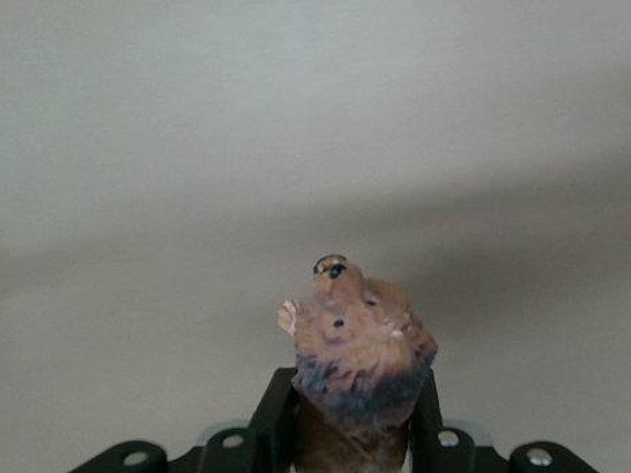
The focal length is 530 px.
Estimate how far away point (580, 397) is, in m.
0.399
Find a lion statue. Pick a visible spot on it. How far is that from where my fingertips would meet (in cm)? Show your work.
Where the fingertips would meet: at (352, 398), depth ≈ 16.4 cm
Lion statue: at (351, 373), depth ≈ 12.3 cm
Ahead = object depth − fingertip depth = 12.3 − 16.4 = -4.1 cm
Right of the fingertips ≈ 0.3 cm
Down from the fingertips ≈ -2.2 cm
Distance = √(ahead² + right² + down²) = √((-4.1)² + 0.3² + (-2.2)²) = 4.7 cm
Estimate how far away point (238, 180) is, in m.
0.368
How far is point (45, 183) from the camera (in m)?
0.366
